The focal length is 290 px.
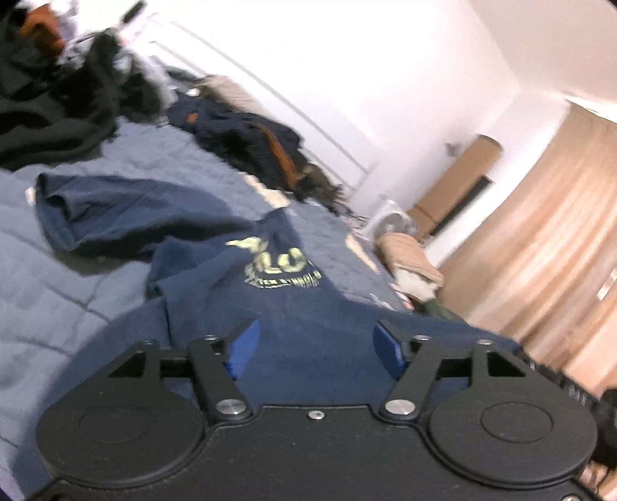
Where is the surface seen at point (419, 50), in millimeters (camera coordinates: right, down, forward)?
(782, -1540, 1669)

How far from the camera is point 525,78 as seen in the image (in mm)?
1764

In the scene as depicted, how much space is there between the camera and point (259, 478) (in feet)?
0.128

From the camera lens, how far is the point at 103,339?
174mm

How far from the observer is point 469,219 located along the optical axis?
1.909 metres

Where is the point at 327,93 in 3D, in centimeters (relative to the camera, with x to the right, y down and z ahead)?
(7.1, -106.1, 168.9)

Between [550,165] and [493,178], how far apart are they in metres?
0.518

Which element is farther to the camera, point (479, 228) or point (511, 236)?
point (479, 228)

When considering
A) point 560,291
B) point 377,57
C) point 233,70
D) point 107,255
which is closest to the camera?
point 107,255

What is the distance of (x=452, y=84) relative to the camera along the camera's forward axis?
1.876 meters

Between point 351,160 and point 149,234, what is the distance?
1848 millimetres

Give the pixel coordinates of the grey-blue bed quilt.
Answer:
(57, 293)

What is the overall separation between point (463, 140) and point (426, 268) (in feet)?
4.324

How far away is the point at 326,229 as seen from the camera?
1.127m

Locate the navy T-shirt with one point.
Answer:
(292,308)

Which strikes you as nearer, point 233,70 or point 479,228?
point 233,70

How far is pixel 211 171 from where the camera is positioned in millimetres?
700

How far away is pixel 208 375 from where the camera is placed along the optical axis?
2.80 inches

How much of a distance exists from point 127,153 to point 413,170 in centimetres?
217.3
